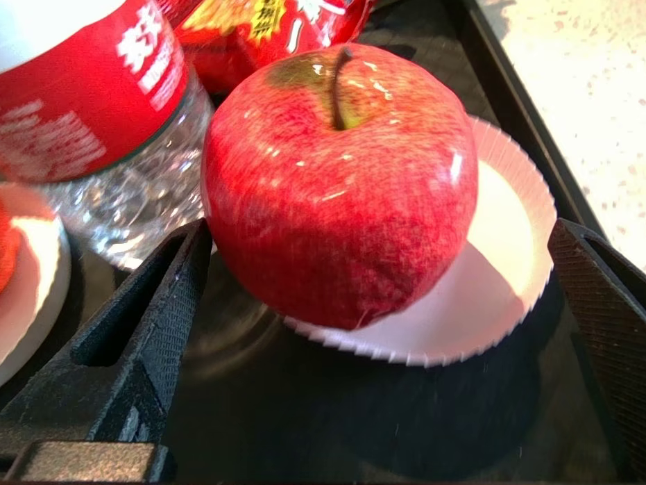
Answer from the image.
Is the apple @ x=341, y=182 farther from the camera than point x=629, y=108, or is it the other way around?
Point x=629, y=108 is further away.

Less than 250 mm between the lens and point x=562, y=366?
yes

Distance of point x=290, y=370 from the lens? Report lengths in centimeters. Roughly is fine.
Close to 15 cm.

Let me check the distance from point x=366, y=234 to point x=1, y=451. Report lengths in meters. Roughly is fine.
0.07 m

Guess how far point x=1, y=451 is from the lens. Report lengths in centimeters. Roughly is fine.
Point x=1, y=451 sits about 6 cm away.

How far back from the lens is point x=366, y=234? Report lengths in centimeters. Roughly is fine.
The depth is 10 cm.

